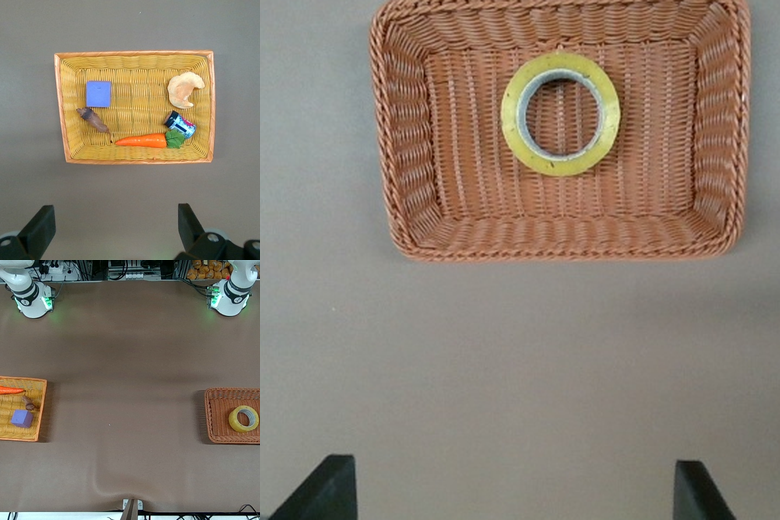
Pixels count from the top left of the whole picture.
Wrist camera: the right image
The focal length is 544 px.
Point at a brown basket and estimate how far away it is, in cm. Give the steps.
Location: (414, 123)
Opposite edges: (378, 125), (748, 119)
Span in the image = sqrt((748 - 378)**2 + (125 - 119)**2) = 370 px
Real span ~ 34.6 cm
Depth = focal length * real span / span in the image = 544 * 34.6 / 370 = 50.9 cm
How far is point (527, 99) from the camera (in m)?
0.53
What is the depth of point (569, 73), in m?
0.50
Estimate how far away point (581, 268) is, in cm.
60.0
